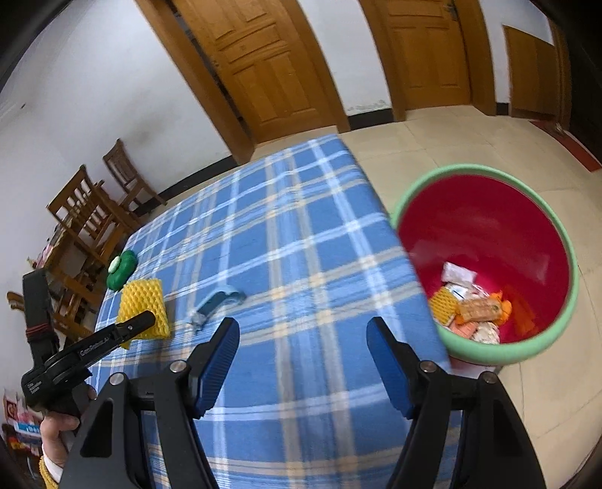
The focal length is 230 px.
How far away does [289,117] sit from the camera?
1.709 m

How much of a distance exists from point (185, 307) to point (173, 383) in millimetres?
211

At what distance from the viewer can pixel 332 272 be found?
20.1 centimetres

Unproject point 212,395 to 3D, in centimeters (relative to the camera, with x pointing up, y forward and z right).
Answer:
(-5.2, 7.4, -3.4)

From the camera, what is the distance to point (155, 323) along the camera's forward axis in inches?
8.55

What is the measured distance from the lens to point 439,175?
24.7cm

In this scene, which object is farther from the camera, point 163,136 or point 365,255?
point 163,136

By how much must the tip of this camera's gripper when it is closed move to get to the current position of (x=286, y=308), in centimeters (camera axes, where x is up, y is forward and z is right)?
(-0.4, 6.8, -1.5)

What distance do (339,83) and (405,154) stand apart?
2.282 ft

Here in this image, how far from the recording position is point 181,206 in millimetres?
437

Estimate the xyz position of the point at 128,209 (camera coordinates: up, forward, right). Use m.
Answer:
(0.476, 1.643, -1.586)

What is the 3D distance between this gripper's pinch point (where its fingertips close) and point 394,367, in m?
0.062

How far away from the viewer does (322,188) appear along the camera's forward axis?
278 millimetres

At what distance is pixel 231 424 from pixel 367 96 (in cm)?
181.7

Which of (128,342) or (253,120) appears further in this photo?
(253,120)

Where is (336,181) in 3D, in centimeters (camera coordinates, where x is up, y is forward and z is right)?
(10.2, 27.9, 4.4)

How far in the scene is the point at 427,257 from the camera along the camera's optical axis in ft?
1.146

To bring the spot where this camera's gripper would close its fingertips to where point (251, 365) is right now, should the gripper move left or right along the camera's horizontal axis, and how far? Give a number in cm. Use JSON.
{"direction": "left", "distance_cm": 4.3}

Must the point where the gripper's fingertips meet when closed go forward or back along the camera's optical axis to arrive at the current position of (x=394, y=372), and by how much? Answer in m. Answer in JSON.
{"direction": "back", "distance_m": 0.051}

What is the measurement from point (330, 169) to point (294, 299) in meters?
0.195

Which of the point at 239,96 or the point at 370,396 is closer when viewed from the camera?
the point at 370,396

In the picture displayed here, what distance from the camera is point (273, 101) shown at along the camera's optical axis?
62.91 inches

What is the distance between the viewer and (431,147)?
1.110 m

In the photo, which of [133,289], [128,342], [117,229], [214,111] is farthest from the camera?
[214,111]

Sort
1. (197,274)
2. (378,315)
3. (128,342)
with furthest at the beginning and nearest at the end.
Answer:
1. (197,274)
2. (128,342)
3. (378,315)

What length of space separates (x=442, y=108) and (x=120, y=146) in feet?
9.625

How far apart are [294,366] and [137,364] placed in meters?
0.228
